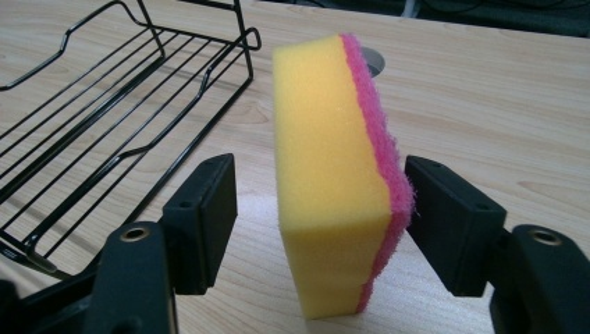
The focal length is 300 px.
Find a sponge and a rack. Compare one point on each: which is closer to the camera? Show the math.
Sponge: at (345, 196), depth ≈ 6.6 cm
Rack: at (99, 145), depth ≈ 24.0 cm
Compare the depths: 6.6 < 24.0
Closer to the camera: sponge
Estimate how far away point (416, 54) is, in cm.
26.9
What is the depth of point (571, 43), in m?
0.26
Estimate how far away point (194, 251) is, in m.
0.07
